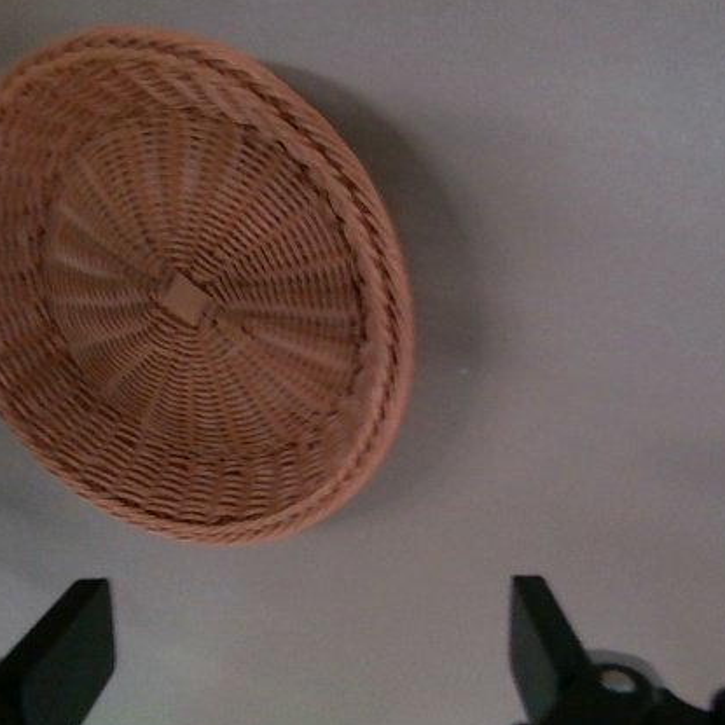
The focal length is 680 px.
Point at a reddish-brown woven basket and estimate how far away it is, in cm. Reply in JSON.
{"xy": [168, 276], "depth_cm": 40.6}
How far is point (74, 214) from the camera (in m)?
0.412
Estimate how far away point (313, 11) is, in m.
0.347
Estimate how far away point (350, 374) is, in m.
0.404
